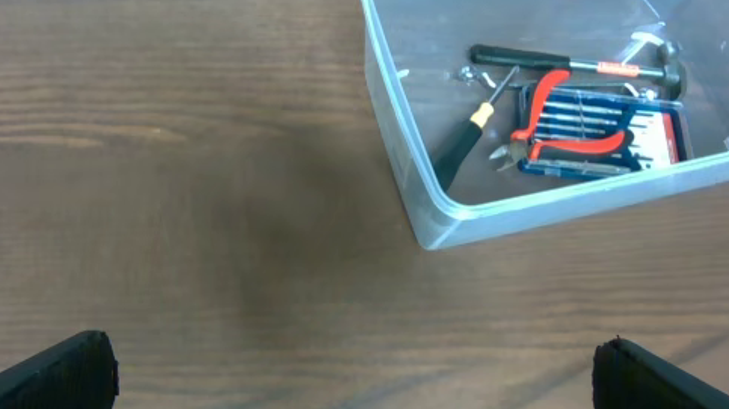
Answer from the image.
Guess how far the surface at x=162, y=86 is from the lens. In centimetres, please. Answer in JSON. Answer: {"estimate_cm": 38.0}
Compute the norm of the vector from the surface at x=103, y=163 to the surface at x=142, y=332. In centimetres, please. Answer in JSON. Answer: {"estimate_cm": 12.8}
Which of the surface at x=308, y=361 and the surface at x=533, y=56 is at the front, depth-wise? Answer in JSON. Answer: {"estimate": "surface at x=308, y=361"}
Am I right that the surface at x=402, y=133 is closer to the camera than the surface at x=103, y=163, or not? Answer in JSON. Answer: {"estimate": true}
